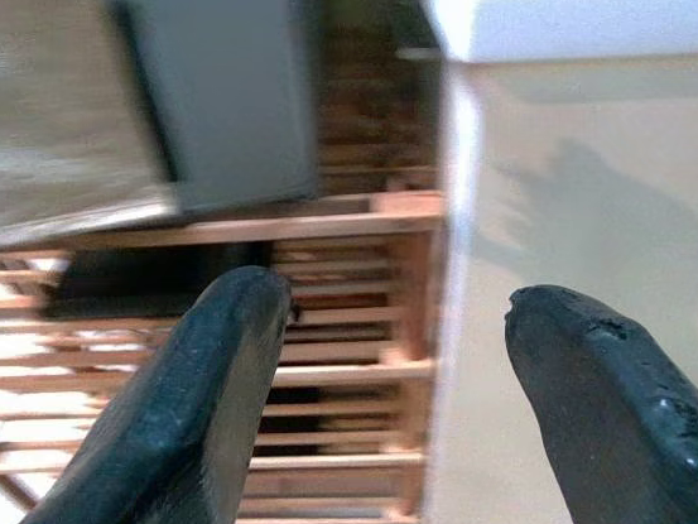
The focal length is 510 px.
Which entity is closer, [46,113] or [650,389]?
[650,389]

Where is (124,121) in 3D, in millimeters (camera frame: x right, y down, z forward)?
(-143, -89, 323)

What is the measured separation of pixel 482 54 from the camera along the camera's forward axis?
0.260 m

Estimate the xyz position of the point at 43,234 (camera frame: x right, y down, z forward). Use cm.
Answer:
(-22.1, -2.0, 36.9)

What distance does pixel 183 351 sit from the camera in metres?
0.068

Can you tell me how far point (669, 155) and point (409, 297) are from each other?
0.257 meters

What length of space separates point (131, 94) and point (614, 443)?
325 millimetres

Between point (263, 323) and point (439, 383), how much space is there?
431 mm

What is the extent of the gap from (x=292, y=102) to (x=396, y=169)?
122 mm

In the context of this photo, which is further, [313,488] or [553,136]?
[313,488]

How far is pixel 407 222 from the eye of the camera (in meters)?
0.377

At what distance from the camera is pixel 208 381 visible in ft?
0.210

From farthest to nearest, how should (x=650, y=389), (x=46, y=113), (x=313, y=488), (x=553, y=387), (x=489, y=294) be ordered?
(x=313, y=488) → (x=489, y=294) → (x=46, y=113) → (x=553, y=387) → (x=650, y=389)

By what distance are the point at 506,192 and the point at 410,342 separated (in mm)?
238

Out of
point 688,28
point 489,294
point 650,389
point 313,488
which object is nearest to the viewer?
point 650,389

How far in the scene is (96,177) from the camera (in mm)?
345

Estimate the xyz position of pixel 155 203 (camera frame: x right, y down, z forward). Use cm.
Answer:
(-13.9, -4.2, 36.6)

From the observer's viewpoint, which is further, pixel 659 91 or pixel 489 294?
pixel 489 294

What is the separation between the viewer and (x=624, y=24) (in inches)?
9.63

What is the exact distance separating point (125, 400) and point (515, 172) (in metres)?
0.297

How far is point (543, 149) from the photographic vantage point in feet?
1.001

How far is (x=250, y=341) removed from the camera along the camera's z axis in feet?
0.254

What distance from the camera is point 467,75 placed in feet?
0.905
